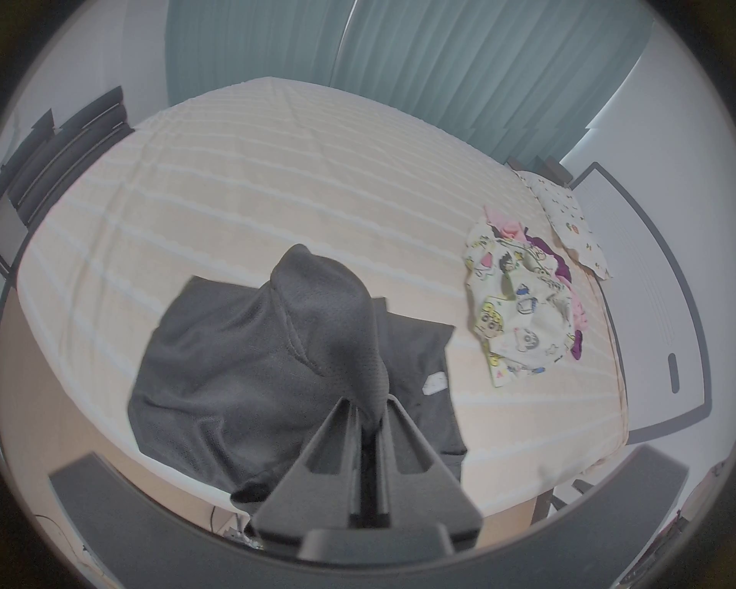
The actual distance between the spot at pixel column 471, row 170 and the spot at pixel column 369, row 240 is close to 642mm.
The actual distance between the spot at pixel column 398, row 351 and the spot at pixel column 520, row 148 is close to 1814mm.
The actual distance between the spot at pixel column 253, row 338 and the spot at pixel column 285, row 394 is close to 58mm.
